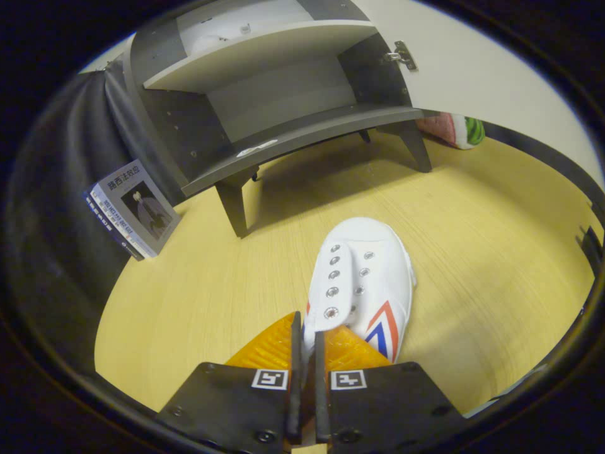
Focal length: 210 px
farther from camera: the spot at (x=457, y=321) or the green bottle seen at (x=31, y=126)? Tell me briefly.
There isn't a green bottle in this view.
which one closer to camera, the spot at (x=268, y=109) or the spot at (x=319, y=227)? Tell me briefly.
That's the spot at (x=319, y=227).
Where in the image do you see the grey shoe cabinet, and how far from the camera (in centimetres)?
(x=282, y=108), 42.6 cm
